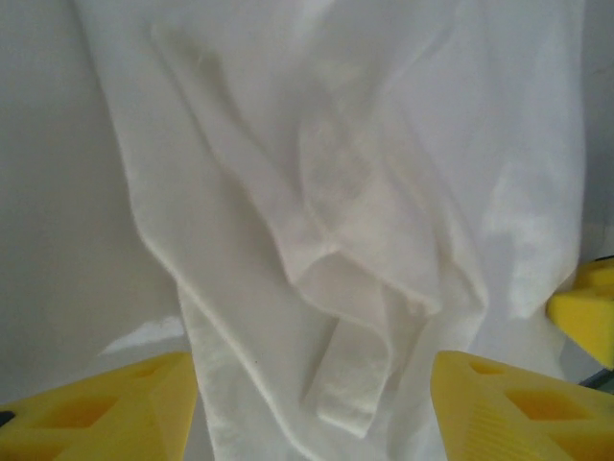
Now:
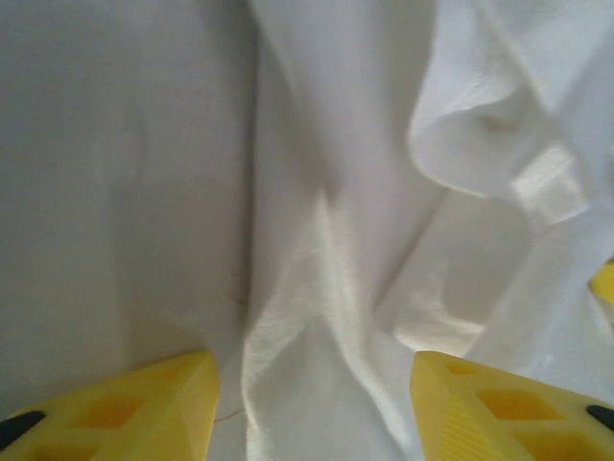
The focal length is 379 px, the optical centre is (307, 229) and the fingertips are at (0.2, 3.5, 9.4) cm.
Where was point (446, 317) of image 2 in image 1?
[353, 400]
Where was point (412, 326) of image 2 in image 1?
[329, 409]
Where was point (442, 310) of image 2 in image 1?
[349, 395]
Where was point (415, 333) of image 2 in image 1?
[333, 416]
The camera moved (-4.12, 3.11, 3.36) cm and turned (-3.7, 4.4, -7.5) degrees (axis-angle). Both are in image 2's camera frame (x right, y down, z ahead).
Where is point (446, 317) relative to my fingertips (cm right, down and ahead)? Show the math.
In image 1: (353, 400)
Lens distortion: small
Without the rotation = (353, 400) rotated by (3.7, -4.4, 7.5) degrees = (303, 373)
Shift in x = 303 - 446 = -143 px
Pixels from centre = 303 - 307 = -4 px
Depth = (focal length × move right - pixels from centre × move ahead) / shift = (379 × (-4.12) - (-4) × 3.36) / (-143) = (-1561.48 - (-13.44)) / (-143) = -1548.04 / (-143) = 10.8 cm
Right of the camera = (x - centre x) × depth / focal length = (446 - 307) × 10.8 / 379 = 4.0 cm
Down from the camera = (y - centre y) × depth / focal length = (317 - 229) × 10.8 / 379 = 2.5 cm
From the fingertips = (right, down, depth) - fingertips = (4.0, 2.5, 10.8) - (0.2, 3.5, 9.4) = (3.8, -1.0, 1.4) cm
Between the fingers? no
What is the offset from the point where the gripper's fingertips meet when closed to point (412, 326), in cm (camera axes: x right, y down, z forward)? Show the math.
In image 1: (329, 409)
Lens distortion: small
Without the rotation = (329, 409) rotated by (3.7, -4.4, 7.5) degrees = (278, 379)
Shift in x = 278 - 412 = -134 px
Pixels from centre = 278 - 307 = -29 px
Depth = (focal length × move right - pixels from centre × move ahead) / shift = (379 × (-4.12) - (-29) × 3.36) / (-134) = (-1561.48 - (-97.44)) / (-134) = -1464.04 / (-134) = 10.9 cm
Right of the camera = (x - centre x) × depth / focal length = (412 - 307) × 10.9 / 379 = 3.0 cm
Down from the camera = (y - centre y) × depth / focal length = (326 - 229) × 10.9 / 379 = 2.8 cm
From the fingertips = (right, down, depth) - fingertips = (3.0, 2.8, 10.9) - (0.2, 3.5, 9.4) = (2.8, -0.7, 1.5) cm
Between the fingers? no
